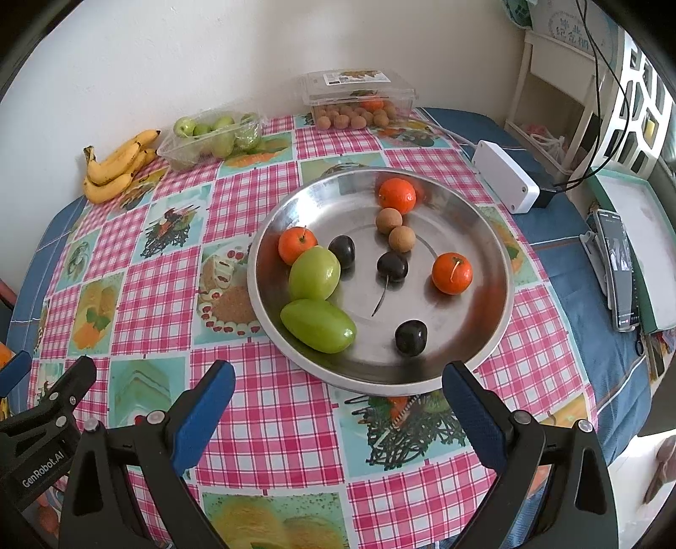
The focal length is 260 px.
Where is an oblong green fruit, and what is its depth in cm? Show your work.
Pixel: (317, 323)
Edge pixels: (286, 305), (350, 343)
Size in pixels = √((350 - 286)² + (343 - 305)²) = 74 px
Actual size ≈ 5.5 cm
Depth = focal length × actual size / size in pixels = 260 × 5.5 / 74 = 19.3 cm
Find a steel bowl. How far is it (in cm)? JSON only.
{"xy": [465, 324], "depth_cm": 20.3}
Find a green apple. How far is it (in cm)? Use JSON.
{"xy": [184, 126], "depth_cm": 33.9}
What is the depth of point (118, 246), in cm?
28.7
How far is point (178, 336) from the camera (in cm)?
21.7
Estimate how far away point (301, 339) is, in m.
0.19
